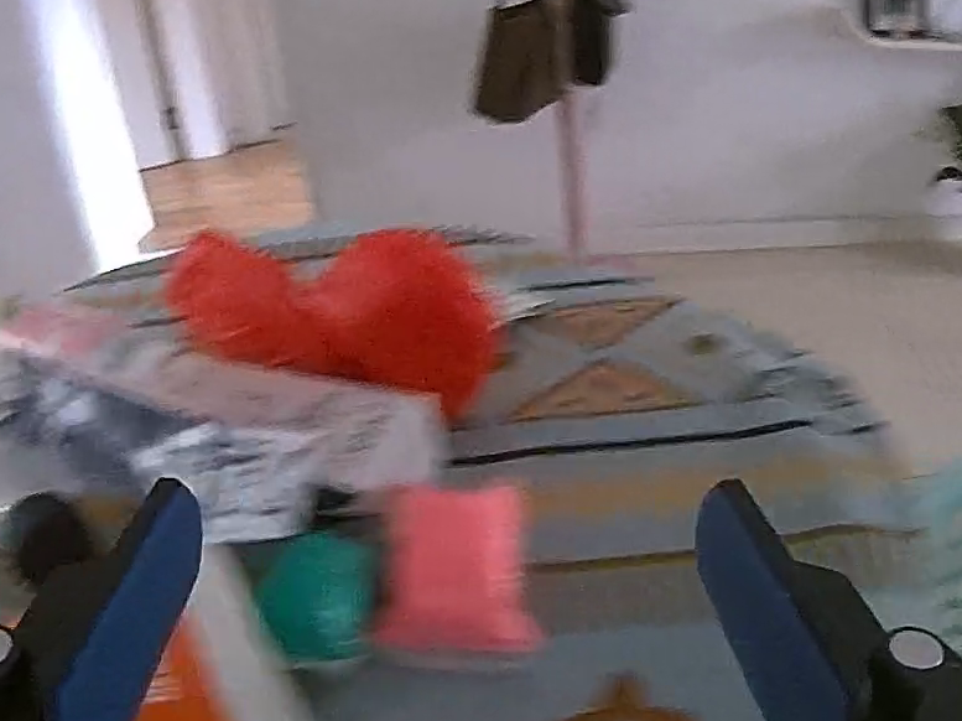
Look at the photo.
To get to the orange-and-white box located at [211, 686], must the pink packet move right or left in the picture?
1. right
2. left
2
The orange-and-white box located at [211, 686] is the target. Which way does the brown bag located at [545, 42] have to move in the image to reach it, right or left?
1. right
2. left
2
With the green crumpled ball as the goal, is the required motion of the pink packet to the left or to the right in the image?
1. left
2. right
1
